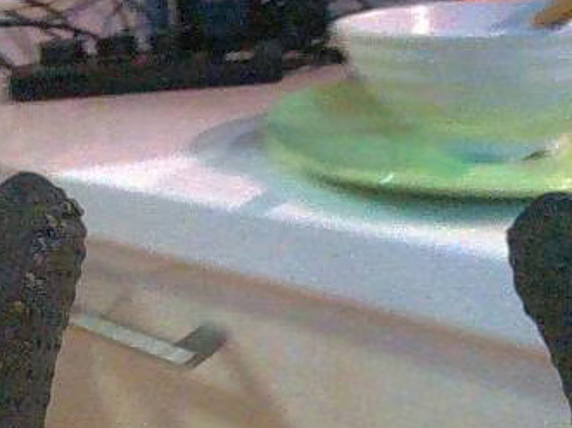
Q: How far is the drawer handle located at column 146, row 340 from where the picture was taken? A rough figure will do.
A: 38 cm
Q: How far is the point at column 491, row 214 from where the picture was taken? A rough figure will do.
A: 27 cm
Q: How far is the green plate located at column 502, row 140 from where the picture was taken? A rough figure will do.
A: 31 cm
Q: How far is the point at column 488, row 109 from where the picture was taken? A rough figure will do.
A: 29 cm
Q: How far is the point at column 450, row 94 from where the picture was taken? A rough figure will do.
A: 29 cm
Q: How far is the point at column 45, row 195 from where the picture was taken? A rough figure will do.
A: 9 cm
